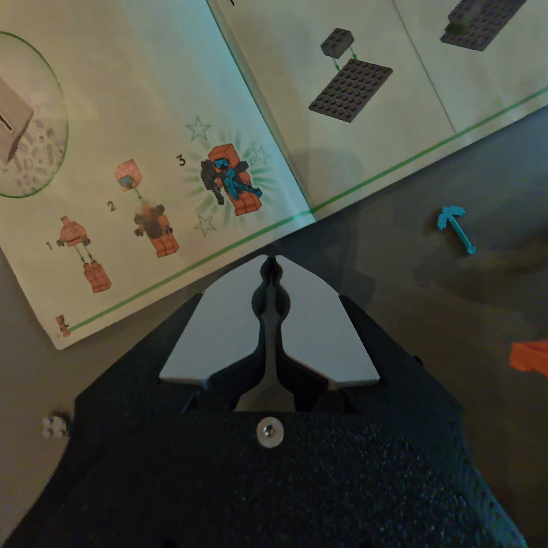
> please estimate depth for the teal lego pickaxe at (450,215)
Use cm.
15 cm
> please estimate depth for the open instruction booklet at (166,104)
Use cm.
12 cm
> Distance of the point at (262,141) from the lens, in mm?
129 mm
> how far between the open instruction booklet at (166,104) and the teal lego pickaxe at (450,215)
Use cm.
18 cm
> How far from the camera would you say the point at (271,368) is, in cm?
15 cm
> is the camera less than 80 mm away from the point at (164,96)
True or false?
false
